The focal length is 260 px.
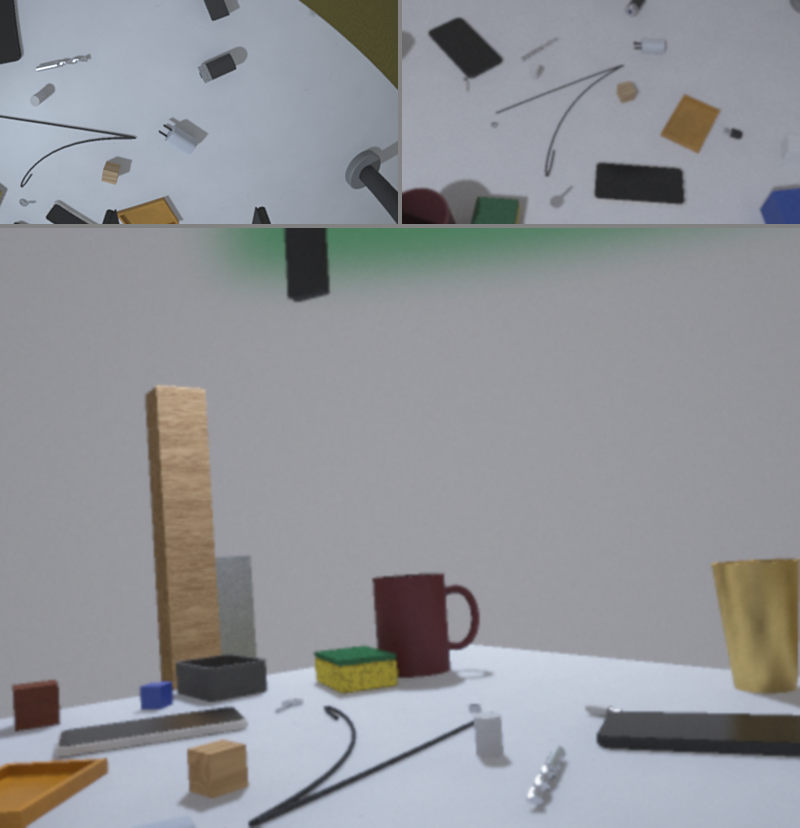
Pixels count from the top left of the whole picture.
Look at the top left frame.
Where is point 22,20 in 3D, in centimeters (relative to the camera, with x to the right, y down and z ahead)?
(-27.1, -14.3, 31.7)

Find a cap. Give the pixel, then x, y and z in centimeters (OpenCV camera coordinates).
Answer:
(38, 98), at (-24.4, -2.0, 34.2)

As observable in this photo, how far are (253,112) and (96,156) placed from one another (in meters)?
0.274

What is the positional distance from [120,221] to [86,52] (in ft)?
1.100

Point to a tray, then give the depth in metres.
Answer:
(148, 218), 0.471 metres

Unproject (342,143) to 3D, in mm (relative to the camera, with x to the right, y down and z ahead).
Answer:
(282, 62, 454)

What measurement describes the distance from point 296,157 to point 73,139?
39.6 centimetres

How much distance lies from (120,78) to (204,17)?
153 millimetres

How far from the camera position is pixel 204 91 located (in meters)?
0.390

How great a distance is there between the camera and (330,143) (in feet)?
1.477

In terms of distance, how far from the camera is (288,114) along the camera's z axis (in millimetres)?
417

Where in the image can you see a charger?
[180,140]

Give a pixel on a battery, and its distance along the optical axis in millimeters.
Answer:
(217, 67), 352 millimeters

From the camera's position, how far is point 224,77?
38.4 centimetres

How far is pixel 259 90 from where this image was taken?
0.397 meters

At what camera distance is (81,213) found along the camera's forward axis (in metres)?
0.460

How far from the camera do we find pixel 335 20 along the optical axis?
1.193 meters

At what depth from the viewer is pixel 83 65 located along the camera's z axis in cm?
35.6
